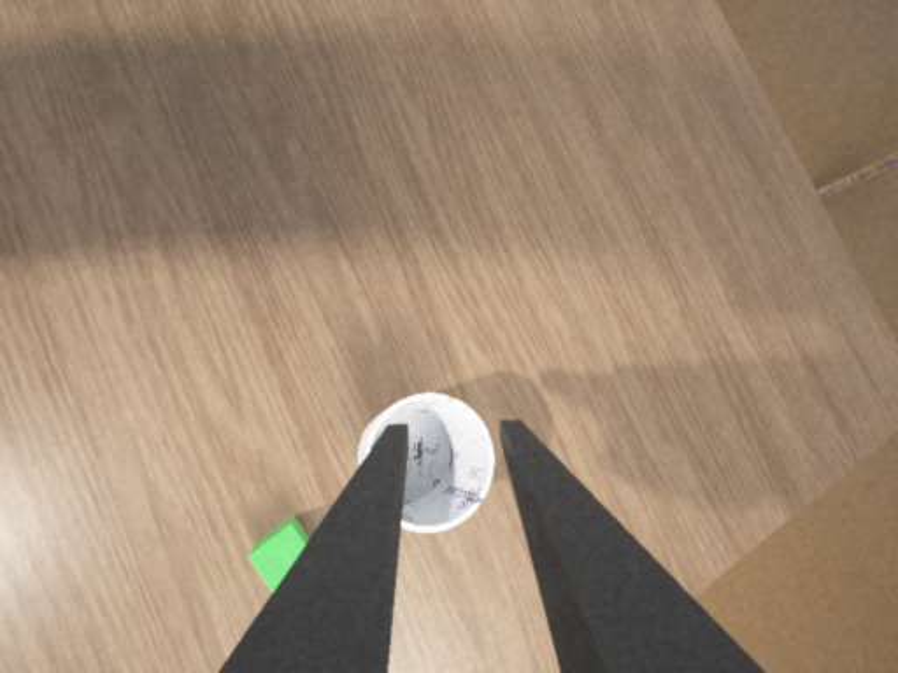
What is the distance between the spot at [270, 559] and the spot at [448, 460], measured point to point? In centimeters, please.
Approx. 9.7 cm.
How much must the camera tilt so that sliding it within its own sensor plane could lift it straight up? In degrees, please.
Approx. 70 deg.
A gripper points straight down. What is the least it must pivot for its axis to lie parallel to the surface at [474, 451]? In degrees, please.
Approx. 2 deg.
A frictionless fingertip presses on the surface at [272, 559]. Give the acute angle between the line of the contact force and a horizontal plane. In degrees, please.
Approx. 90 deg.
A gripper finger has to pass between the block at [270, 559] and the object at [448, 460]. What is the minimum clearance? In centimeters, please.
Approx. 3.6 cm.
